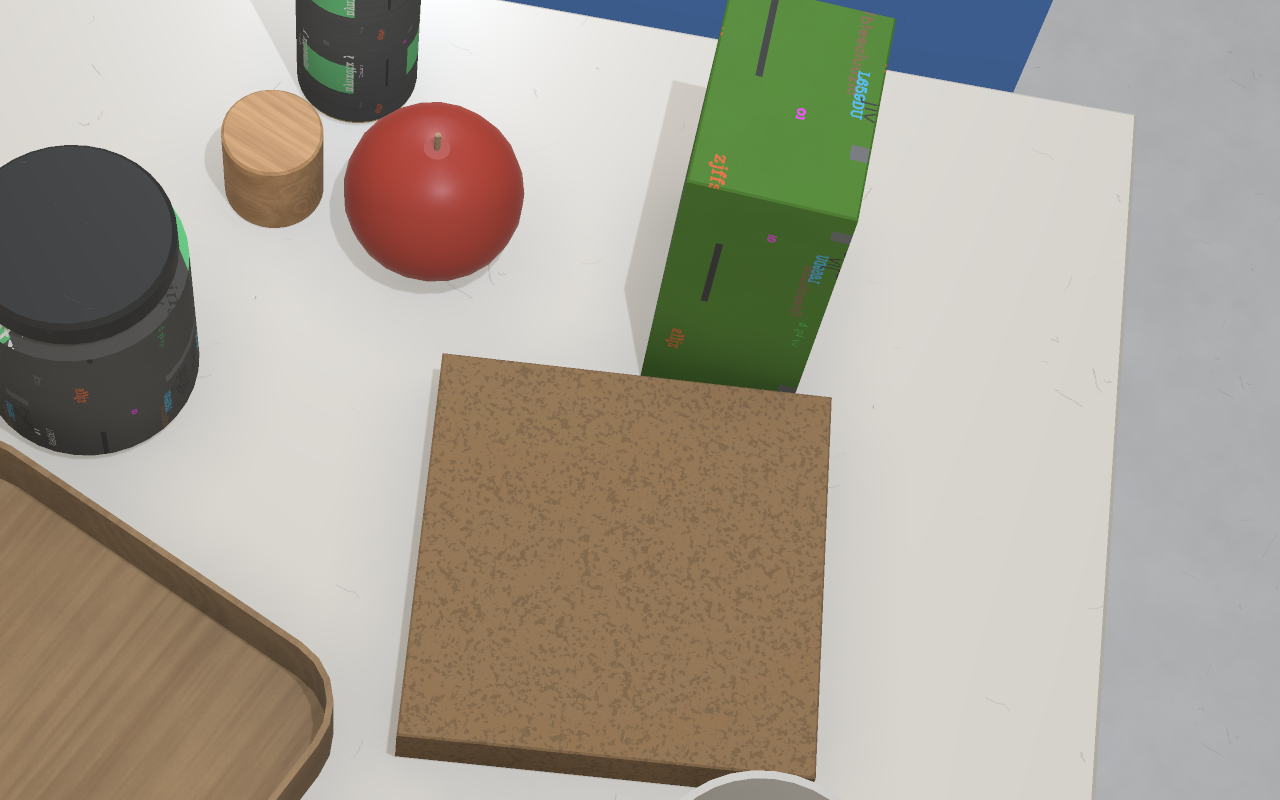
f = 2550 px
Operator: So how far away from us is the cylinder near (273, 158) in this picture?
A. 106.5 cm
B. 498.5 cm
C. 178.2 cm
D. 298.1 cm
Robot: A. 106.5 cm
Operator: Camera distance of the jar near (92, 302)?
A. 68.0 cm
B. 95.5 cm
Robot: B. 95.5 cm
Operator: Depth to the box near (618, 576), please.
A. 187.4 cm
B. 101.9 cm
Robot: B. 101.9 cm
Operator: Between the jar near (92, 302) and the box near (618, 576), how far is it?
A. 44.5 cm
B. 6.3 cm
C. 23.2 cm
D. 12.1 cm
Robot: C. 23.2 cm
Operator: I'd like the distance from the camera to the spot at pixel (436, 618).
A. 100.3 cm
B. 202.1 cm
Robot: A. 100.3 cm
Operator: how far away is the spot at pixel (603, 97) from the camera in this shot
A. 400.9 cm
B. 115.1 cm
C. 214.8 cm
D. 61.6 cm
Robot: B. 115.1 cm
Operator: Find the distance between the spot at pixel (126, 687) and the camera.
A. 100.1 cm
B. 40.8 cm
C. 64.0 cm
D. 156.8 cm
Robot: A. 100.1 cm
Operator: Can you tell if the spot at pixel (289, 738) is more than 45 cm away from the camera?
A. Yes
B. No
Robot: A. Yes
